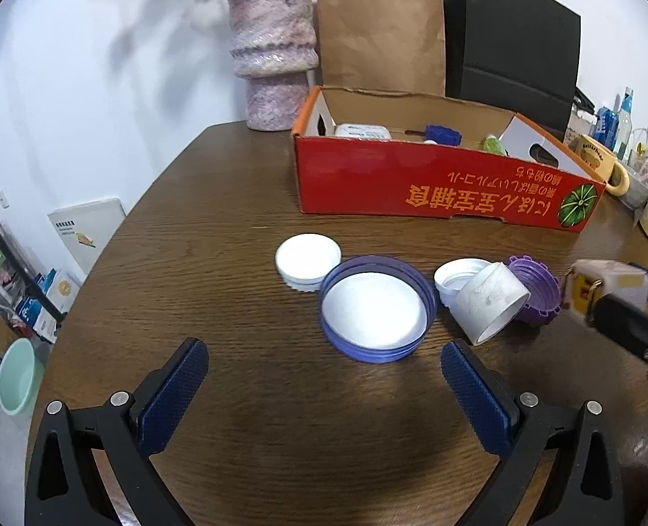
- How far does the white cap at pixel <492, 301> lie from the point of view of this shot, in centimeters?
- Roughly 11.7 cm from the viewpoint.
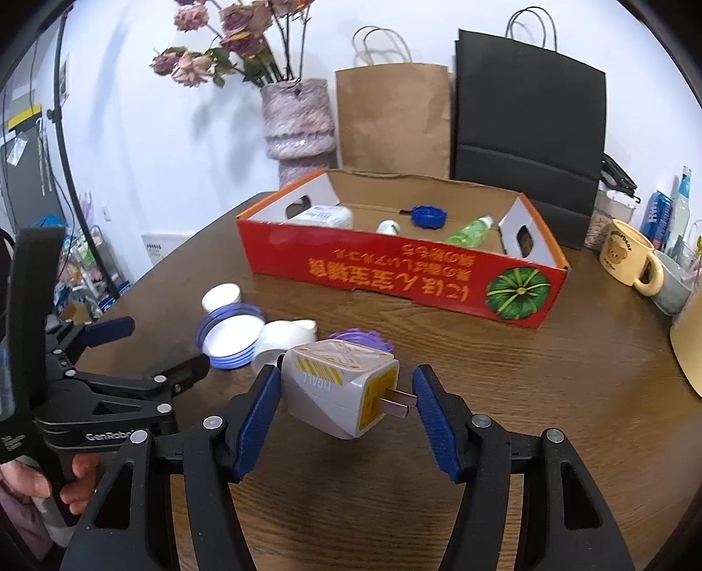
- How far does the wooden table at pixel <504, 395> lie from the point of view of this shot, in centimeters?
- Roughly 16.6 cm from the viewpoint.
